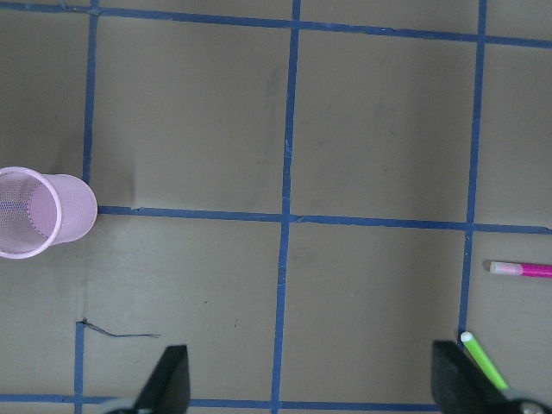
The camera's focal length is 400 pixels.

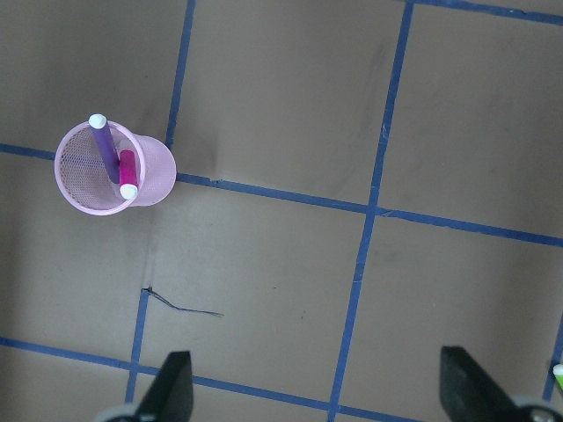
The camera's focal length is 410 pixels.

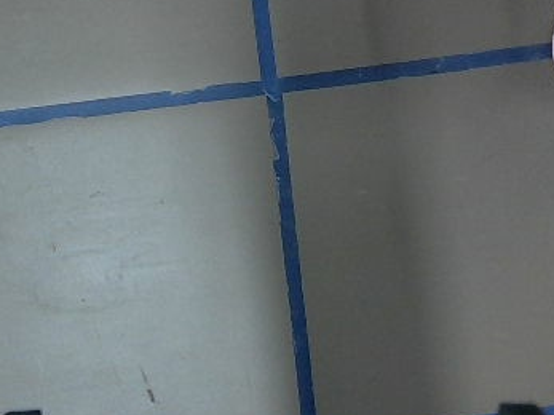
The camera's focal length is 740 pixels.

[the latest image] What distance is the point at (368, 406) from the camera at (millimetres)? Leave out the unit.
511
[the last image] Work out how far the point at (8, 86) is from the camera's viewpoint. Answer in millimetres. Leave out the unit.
447
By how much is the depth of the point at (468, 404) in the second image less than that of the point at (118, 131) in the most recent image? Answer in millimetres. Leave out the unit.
336
